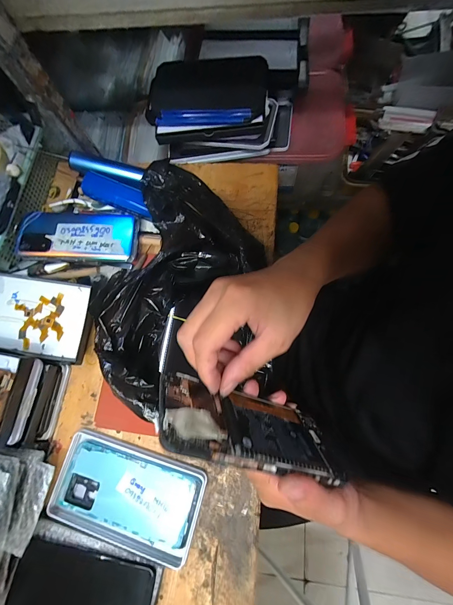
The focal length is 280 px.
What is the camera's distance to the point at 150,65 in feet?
1.945

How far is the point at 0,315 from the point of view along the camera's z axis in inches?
15.21

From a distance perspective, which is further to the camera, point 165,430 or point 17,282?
point 17,282

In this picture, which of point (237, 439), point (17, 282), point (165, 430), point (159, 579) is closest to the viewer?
point (165, 430)

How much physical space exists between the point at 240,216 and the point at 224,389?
294 millimetres

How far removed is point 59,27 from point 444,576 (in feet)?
2.259

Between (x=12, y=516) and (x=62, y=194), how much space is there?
46.3cm

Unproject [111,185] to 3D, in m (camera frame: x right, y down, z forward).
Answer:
(-0.169, -0.171, 0.411)

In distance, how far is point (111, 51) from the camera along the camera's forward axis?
0.670 m

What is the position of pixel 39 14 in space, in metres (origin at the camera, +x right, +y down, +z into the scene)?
(-0.194, -0.297, 0.289)

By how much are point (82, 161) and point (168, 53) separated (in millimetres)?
309

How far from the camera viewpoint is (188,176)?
32.6 cm

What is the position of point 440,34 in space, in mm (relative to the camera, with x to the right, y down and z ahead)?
(399, -499, 521)

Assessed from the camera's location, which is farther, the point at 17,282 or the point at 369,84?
the point at 369,84

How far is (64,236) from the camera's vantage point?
0.405m

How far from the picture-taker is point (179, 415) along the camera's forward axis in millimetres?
188

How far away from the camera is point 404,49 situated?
541 mm

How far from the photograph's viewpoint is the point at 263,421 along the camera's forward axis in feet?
0.762

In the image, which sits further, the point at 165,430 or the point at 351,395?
the point at 351,395

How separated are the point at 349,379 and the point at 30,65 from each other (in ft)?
1.853

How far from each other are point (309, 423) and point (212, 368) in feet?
0.409

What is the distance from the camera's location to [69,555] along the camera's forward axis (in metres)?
0.328

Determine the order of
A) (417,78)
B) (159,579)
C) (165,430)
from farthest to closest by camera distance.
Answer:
1. (417,78)
2. (159,579)
3. (165,430)
